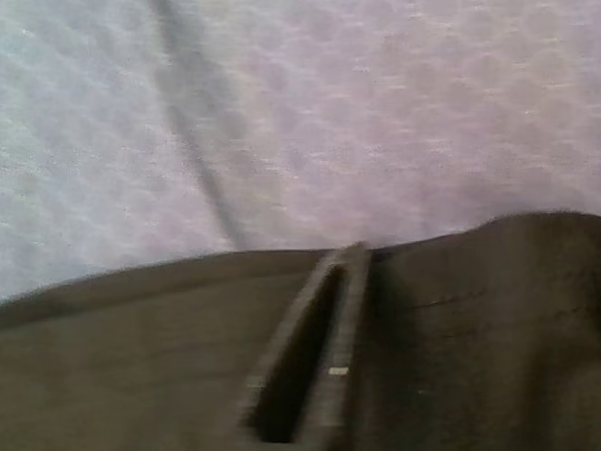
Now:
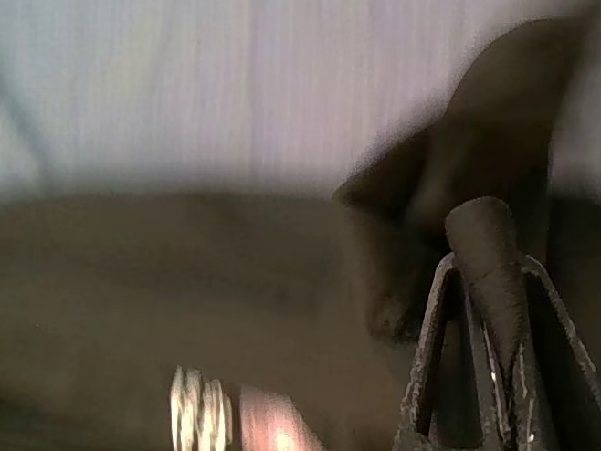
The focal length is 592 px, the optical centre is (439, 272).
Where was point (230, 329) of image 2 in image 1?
out of view
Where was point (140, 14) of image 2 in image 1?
out of view
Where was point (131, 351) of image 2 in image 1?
out of view
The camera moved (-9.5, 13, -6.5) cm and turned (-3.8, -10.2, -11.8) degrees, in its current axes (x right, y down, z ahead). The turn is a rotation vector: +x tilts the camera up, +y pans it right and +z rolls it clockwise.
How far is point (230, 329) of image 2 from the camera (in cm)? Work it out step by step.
In image 1: out of view, so can't triangulate
Estimated depth ≈ 27.3 cm
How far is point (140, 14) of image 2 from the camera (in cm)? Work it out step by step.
In image 1: out of view, so can't triangulate
Estimated depth ≈ 29.2 cm
